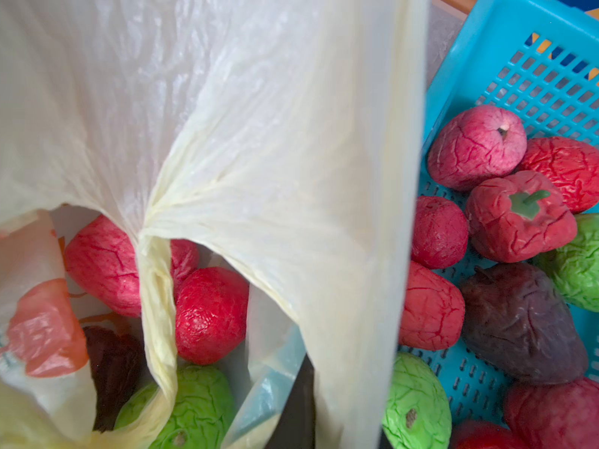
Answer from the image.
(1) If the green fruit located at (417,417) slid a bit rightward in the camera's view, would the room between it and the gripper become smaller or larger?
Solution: larger
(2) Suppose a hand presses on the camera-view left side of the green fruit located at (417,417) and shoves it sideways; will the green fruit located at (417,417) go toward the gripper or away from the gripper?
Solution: away from the gripper
